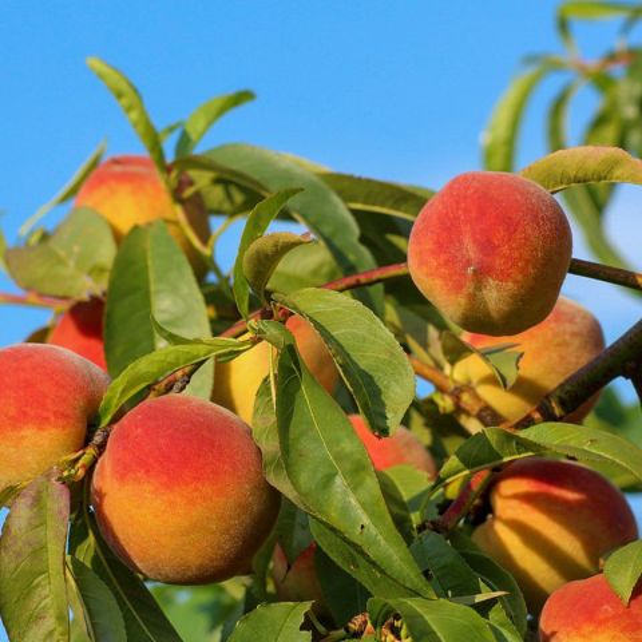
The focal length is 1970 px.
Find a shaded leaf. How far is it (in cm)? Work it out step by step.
Location: (151, 298)
Opposite edges: (143, 228), (189, 391)
Size in the image = √((189 − 143)² + (391 − 228)²) = 169 px
True size ≈ 7.8 cm
Depth = focal length × true size ÷ size in the image = 1970 × 7.8 ÷ 169 = 90.9 cm
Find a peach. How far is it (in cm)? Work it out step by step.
Location: (183, 491)
Opposite edges: (142, 401), (224, 578)
Size in the image = √((224 − 142)² + (578 − 401)²) = 195 px
True size ≈ 7.1 cm
Depth = focal length × true size ÷ size in the image = 1970 × 7.1 ÷ 195 = 71.7 cm
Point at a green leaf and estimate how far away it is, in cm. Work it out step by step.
Location: (337, 471)
Opposite edges: (278, 359), (420, 594)
Size in the image = √((420 − 278)² + (594 − 359)²) = 275 px
True size ≈ 9.4 cm
Depth = focal length × true size ÷ size in the image = 1970 × 9.4 ÷ 275 = 67.3 cm
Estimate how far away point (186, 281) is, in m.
0.91
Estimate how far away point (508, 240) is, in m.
0.73
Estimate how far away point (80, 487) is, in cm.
75.6
